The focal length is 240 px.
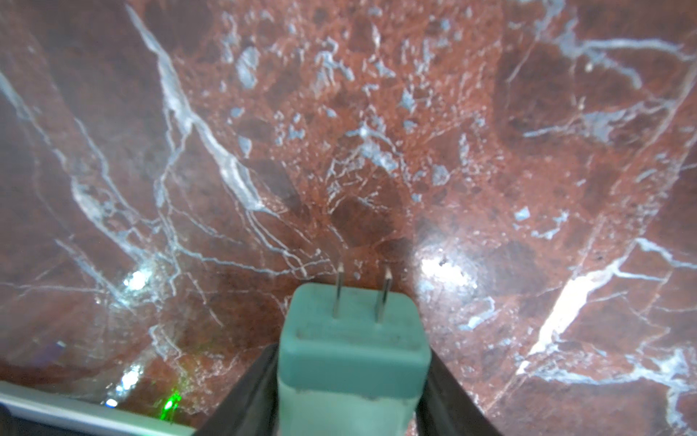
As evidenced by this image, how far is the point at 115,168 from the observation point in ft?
0.24

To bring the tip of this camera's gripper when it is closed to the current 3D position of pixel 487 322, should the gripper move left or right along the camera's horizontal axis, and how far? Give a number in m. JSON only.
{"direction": "right", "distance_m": 0.052}

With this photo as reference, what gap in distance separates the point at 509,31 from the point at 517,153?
2.9 cm

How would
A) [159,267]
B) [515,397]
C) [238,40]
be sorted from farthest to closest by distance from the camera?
1. [515,397]
2. [159,267]
3. [238,40]

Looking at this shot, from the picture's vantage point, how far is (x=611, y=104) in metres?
0.07

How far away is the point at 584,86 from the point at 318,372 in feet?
0.33

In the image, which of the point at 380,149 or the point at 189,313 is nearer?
the point at 380,149

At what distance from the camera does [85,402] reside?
0.11 metres

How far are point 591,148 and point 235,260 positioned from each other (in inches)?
4.46

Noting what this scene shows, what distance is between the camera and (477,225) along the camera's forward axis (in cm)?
7.8

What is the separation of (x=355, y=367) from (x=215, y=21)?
0.293ft

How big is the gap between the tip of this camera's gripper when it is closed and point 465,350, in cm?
4.6

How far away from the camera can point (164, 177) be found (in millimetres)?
73

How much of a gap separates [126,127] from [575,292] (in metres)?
0.15

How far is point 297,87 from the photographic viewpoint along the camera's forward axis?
0.213ft

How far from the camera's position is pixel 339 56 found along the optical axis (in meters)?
0.06

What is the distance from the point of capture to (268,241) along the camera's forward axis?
0.08 meters

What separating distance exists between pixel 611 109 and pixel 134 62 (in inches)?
5.01

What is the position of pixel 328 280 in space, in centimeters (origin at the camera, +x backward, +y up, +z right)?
(-8.5, -2.1, -0.7)

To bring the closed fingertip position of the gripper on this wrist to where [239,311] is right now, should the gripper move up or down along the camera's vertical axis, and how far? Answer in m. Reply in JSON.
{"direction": "up", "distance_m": 0.018}

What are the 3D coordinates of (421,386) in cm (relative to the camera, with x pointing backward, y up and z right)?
(-6.8, -4.4, 2.1)

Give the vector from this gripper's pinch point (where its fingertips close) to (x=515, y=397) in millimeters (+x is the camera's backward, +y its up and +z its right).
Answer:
(-9, -22, 72)

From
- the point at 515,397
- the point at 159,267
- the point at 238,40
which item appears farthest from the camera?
the point at 515,397

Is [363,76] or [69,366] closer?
[363,76]

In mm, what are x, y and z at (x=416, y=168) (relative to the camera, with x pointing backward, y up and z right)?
(-72, 13, 20)

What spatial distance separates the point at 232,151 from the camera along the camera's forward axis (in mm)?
71
